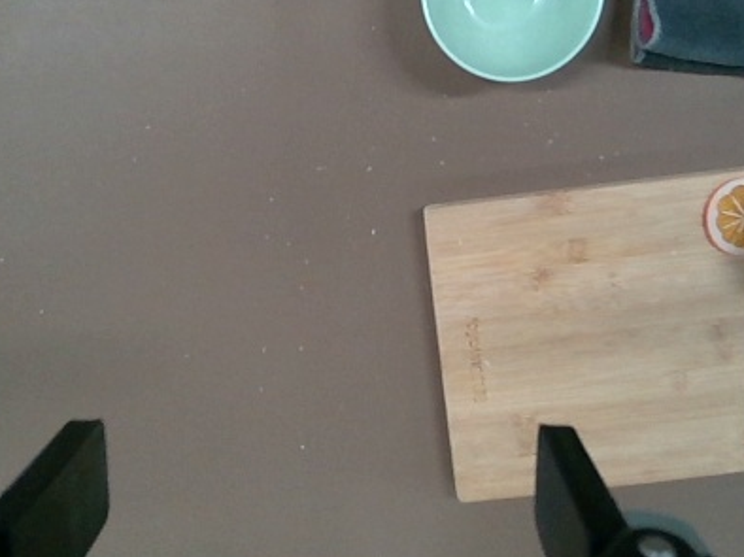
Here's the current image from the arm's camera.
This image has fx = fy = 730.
end effector tip to the cutting board near x=591, y=314 distance (inches): 16.7
